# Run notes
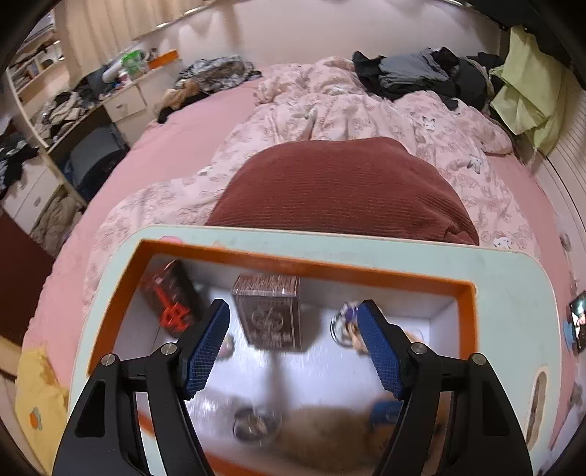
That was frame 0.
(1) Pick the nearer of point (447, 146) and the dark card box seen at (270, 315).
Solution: The dark card box seen at (270, 315).
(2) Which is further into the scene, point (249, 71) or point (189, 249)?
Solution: Point (249, 71).
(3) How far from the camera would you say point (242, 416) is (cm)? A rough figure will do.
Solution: Approximately 13 centimetres.
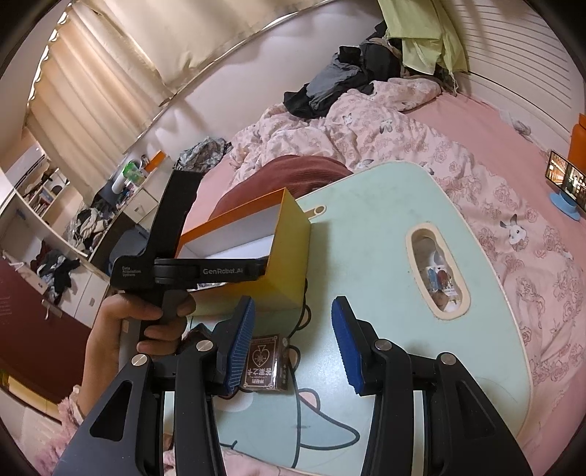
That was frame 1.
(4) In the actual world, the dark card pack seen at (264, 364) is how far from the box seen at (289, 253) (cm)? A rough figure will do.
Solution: Approximately 12 centimetres.
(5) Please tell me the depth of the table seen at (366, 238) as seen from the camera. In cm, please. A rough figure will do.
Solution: Approximately 24 centimetres.
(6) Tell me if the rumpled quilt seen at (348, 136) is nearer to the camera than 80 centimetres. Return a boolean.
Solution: True
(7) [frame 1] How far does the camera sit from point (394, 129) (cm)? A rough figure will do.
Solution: Approximately 53 centimetres.
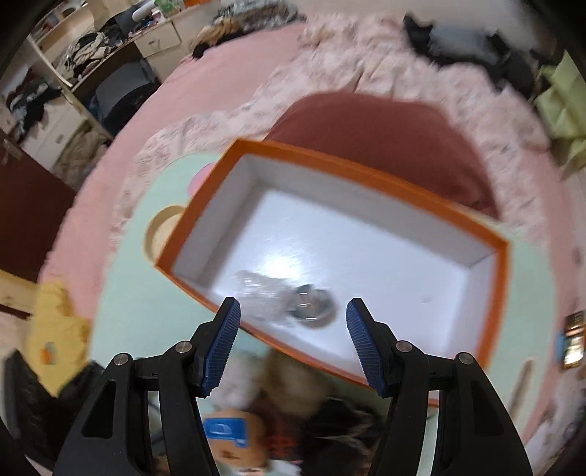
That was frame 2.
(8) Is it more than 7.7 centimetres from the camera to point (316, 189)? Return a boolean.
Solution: True
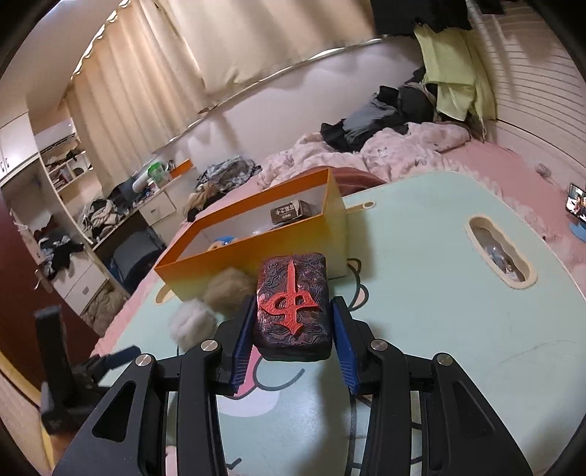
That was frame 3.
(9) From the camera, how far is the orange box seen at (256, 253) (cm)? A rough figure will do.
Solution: Approximately 20 centimetres.
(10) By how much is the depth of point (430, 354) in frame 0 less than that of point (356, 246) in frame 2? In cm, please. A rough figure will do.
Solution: 13 centimetres.
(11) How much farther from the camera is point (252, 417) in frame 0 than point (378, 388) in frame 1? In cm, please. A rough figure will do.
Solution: 7 centimetres.
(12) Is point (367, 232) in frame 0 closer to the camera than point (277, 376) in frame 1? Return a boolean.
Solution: False
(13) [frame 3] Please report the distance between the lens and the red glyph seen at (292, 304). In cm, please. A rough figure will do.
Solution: Approximately 10 centimetres.
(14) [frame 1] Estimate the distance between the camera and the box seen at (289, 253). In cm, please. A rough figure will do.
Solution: Approximately 24 centimetres.
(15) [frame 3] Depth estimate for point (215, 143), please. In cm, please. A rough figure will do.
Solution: Approximately 147 centimetres.
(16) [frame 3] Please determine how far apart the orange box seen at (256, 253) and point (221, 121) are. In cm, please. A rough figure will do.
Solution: Approximately 153 centimetres.
